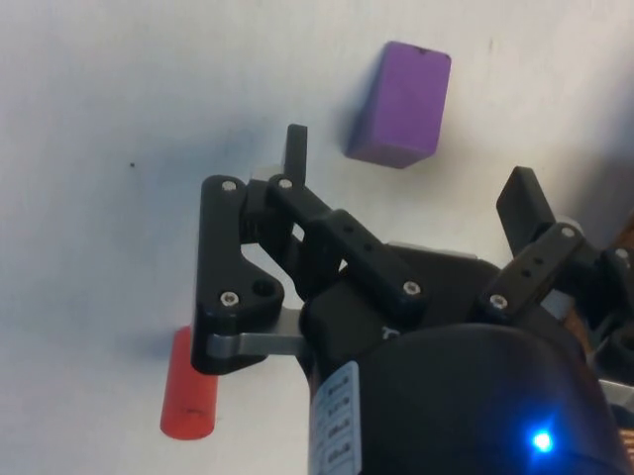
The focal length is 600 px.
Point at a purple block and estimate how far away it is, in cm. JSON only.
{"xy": [397, 131], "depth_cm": 24.4}
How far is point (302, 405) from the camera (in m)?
0.427
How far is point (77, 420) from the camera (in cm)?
42.7
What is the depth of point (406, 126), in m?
0.244
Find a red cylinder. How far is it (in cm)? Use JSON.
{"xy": [188, 418], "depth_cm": 32.1}
